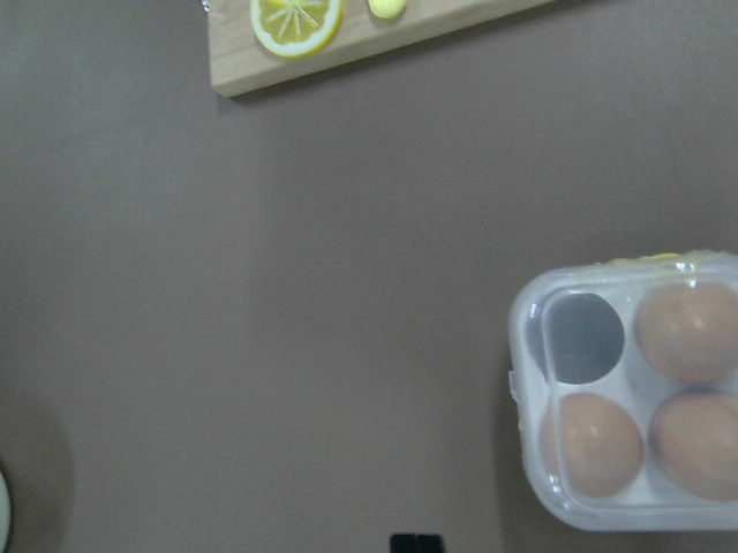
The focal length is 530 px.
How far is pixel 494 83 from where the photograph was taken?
11.87 inches

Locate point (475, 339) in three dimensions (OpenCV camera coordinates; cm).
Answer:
(5.6, 3.5, 28.6)

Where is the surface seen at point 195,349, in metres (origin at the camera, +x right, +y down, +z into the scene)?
(-0.113, 0.048, 0.344)

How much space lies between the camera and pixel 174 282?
357 millimetres

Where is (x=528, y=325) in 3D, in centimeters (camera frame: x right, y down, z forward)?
(7.3, 2.4, 24.7)

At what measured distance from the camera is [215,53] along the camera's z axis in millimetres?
350

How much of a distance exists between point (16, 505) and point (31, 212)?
0.215m

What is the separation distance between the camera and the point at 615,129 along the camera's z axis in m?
0.277

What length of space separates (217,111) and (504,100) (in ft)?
0.629

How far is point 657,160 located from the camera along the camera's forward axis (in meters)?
0.268

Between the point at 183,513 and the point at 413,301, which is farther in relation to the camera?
the point at 183,513

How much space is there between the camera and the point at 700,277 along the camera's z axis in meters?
0.217

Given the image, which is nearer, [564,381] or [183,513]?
[564,381]

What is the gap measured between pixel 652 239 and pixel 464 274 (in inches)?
3.71

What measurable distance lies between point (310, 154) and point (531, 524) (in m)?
0.242

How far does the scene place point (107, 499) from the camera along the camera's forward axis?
1.153 ft

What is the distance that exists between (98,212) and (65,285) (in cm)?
5.9

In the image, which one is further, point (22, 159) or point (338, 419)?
point (22, 159)

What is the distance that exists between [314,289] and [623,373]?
0.173 m

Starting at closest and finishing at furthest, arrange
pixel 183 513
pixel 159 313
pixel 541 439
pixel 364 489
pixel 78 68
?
pixel 541 439 → pixel 364 489 → pixel 183 513 → pixel 159 313 → pixel 78 68

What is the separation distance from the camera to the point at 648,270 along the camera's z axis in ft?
0.757

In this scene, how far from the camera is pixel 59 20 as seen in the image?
431 mm

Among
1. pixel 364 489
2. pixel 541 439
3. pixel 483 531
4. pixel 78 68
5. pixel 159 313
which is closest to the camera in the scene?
pixel 541 439
